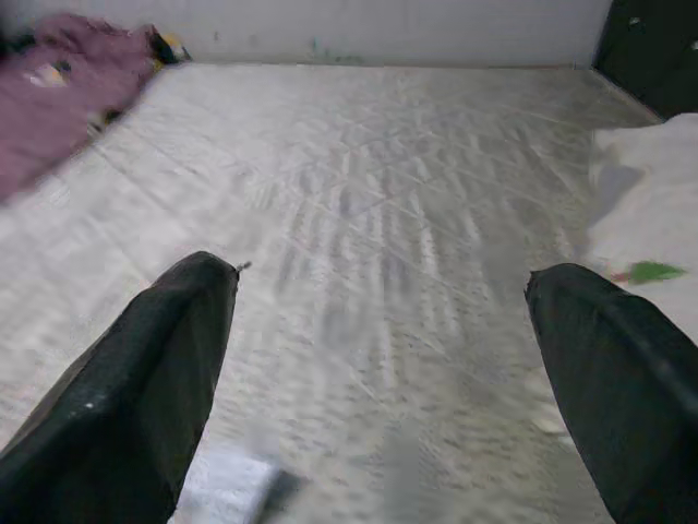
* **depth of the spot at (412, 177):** 80 cm
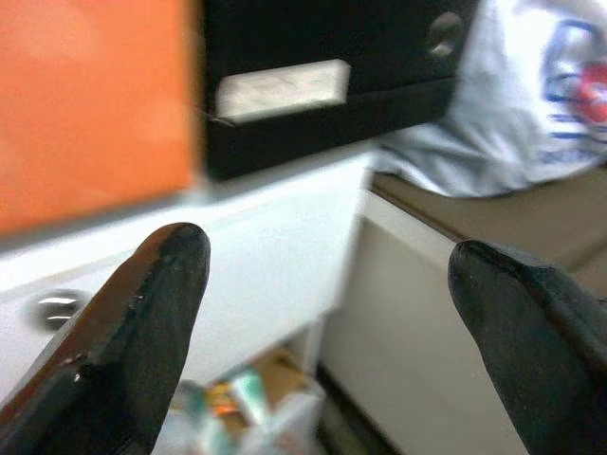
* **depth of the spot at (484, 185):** 35 cm
